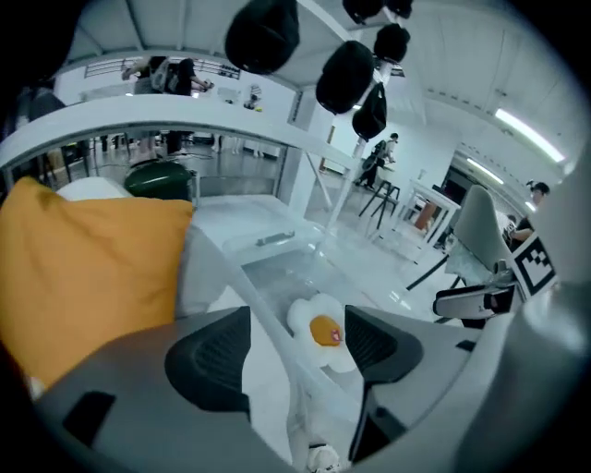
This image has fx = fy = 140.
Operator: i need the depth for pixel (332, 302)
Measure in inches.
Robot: 23 inches
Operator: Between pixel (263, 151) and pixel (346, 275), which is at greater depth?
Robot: pixel (263, 151)
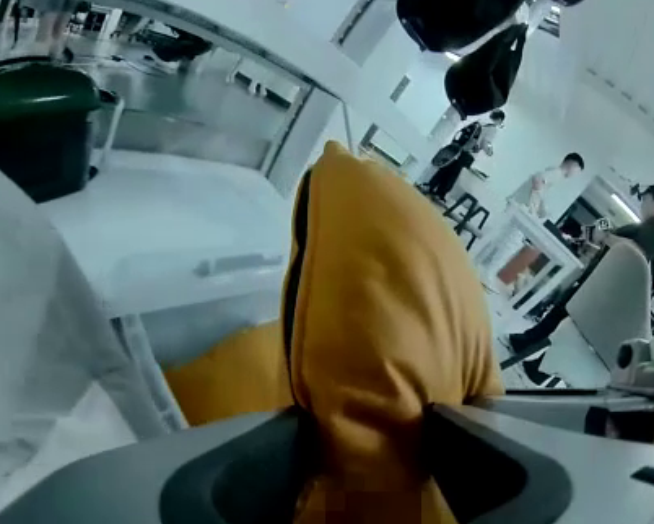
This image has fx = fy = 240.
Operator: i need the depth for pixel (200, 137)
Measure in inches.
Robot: 32 inches
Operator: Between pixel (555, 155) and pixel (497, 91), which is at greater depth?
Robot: pixel (555, 155)
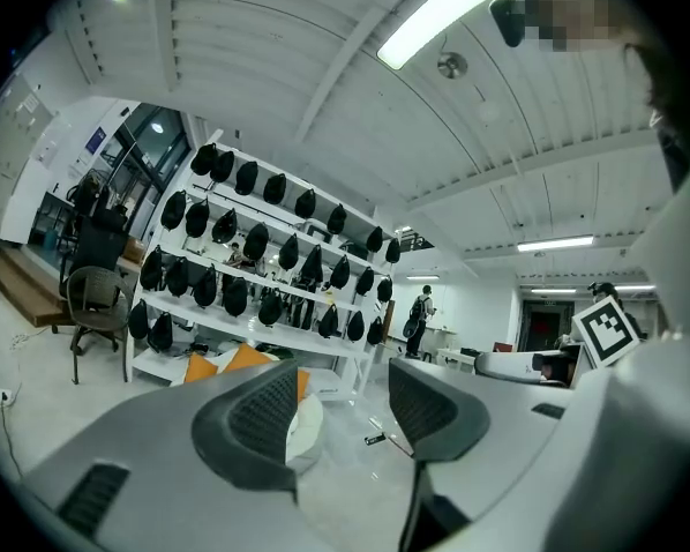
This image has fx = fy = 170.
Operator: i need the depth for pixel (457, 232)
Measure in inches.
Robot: 119 inches
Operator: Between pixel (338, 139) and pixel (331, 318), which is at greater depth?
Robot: pixel (338, 139)
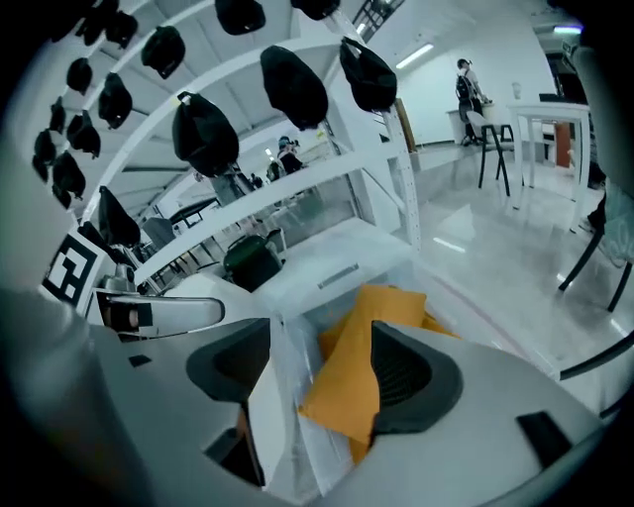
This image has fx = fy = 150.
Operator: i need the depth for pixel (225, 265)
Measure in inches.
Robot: 29 inches
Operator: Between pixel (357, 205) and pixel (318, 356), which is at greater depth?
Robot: pixel (357, 205)
